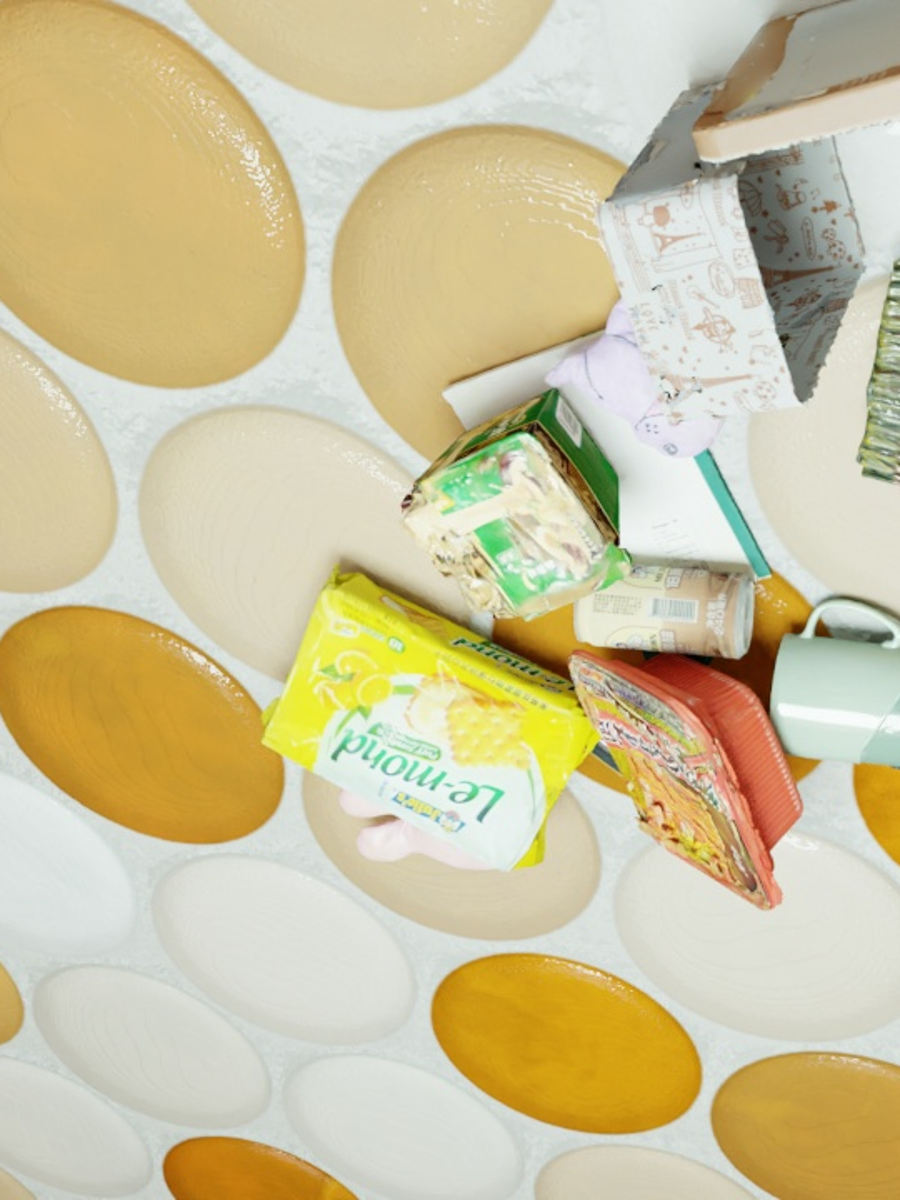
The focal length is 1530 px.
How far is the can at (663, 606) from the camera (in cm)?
104.3
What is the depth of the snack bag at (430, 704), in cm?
114.6
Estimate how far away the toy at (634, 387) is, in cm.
94.9
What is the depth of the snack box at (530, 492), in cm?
97.6
